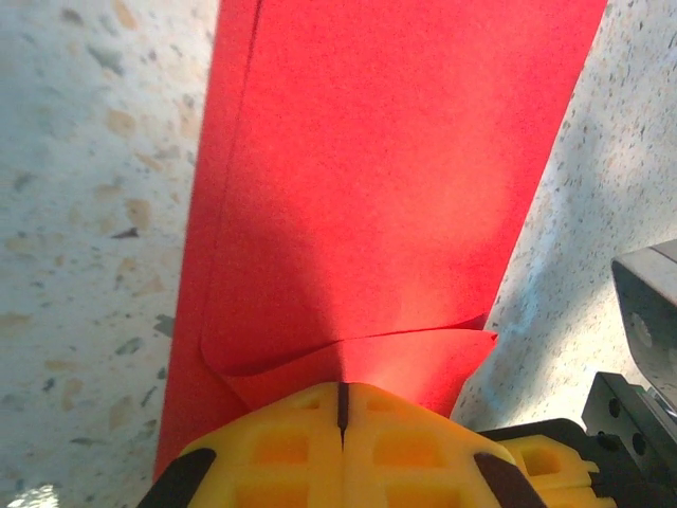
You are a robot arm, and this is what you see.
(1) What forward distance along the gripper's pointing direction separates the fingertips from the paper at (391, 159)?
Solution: 12 millimetres
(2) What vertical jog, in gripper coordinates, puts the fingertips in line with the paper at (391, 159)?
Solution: up 53 millimetres
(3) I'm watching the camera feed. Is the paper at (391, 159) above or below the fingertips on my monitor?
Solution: above
